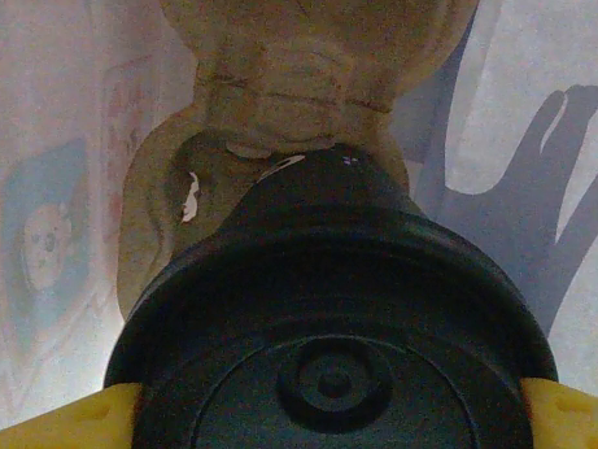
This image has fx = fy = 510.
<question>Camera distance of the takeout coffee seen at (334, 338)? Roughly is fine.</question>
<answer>8 cm</answer>
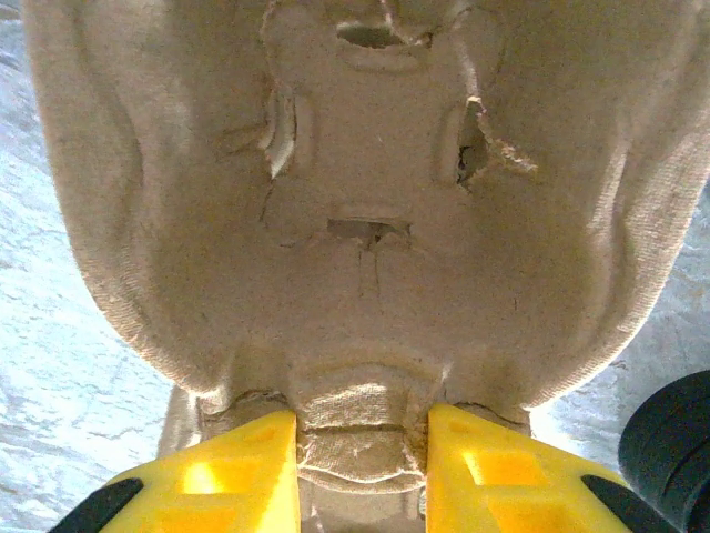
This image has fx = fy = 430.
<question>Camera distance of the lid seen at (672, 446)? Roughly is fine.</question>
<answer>20 cm</answer>
